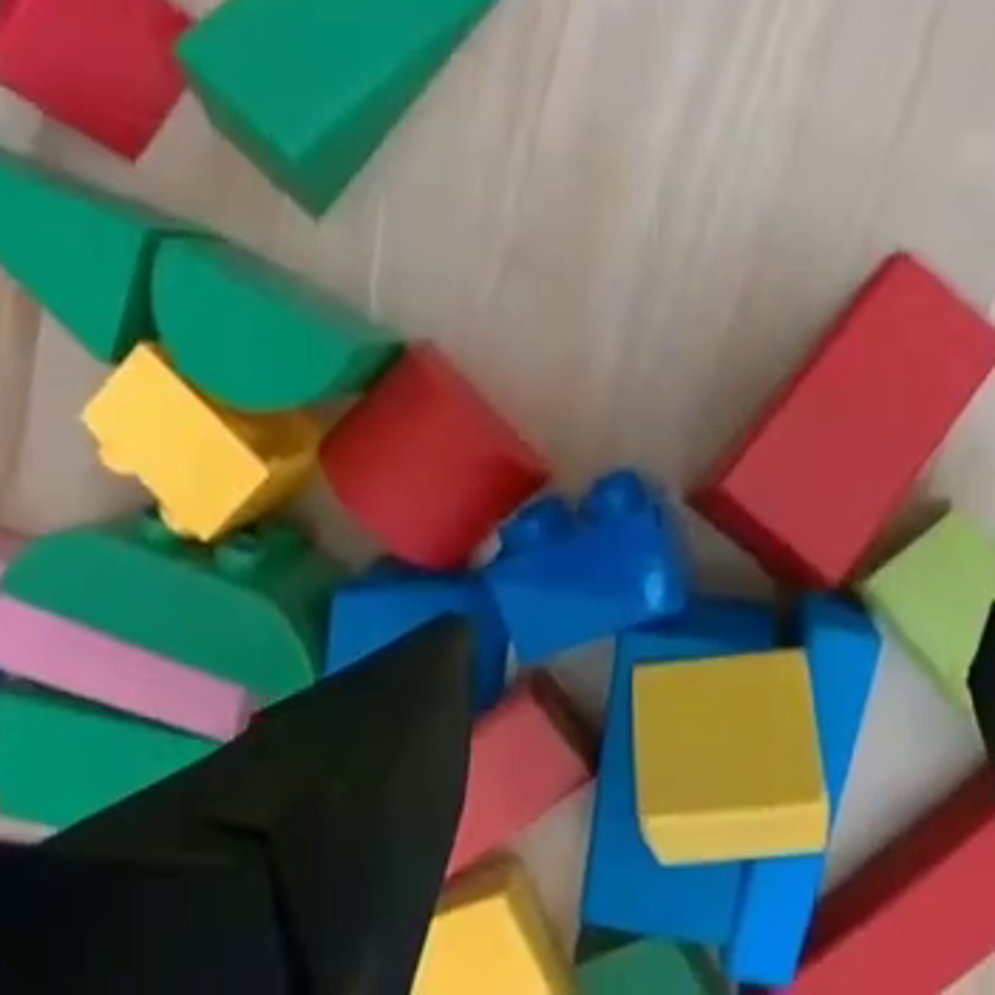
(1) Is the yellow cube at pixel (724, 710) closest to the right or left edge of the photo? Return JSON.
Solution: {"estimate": "right"}
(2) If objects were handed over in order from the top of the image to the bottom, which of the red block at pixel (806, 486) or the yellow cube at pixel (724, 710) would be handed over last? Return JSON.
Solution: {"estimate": "the yellow cube"}
